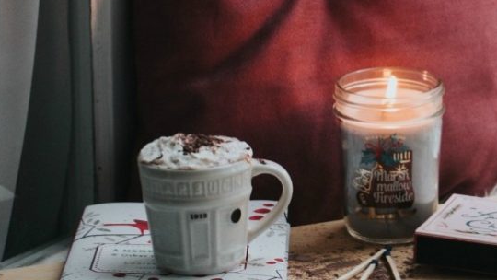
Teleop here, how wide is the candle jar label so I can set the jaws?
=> 4.0 cm
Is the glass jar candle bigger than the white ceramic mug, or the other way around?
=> the glass jar candle
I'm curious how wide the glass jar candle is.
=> 6.8 cm
